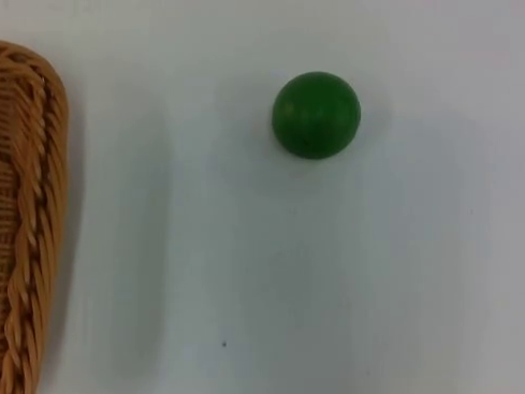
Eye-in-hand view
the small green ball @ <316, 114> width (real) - 4.4 cm
